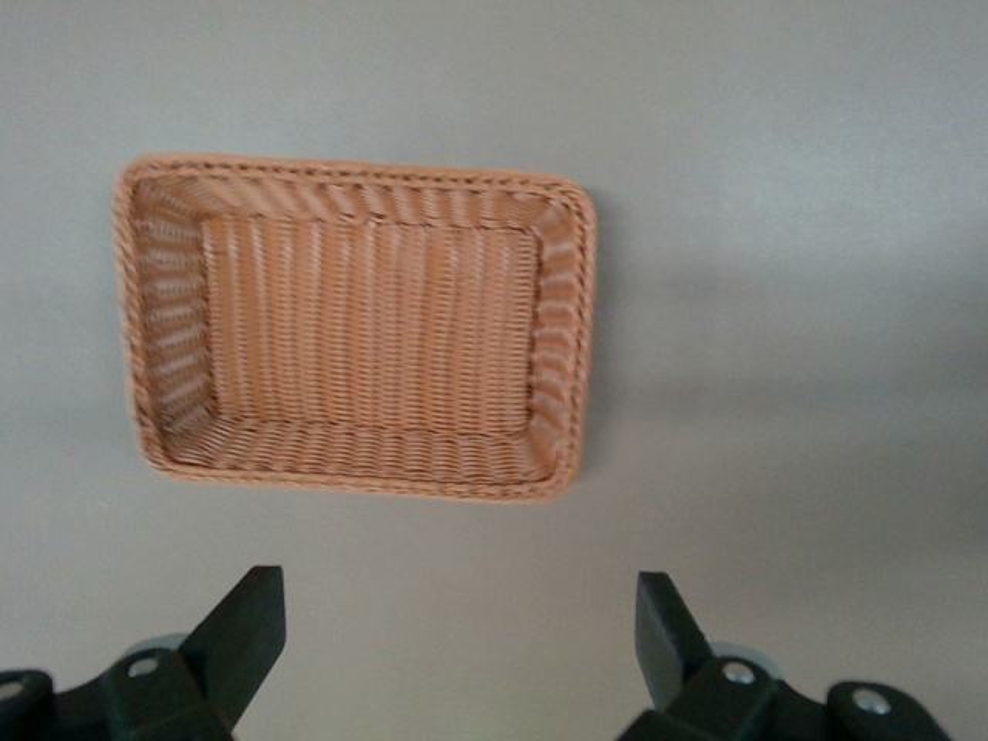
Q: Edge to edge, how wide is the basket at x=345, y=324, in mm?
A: 345
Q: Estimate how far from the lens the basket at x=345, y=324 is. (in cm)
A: 49.8
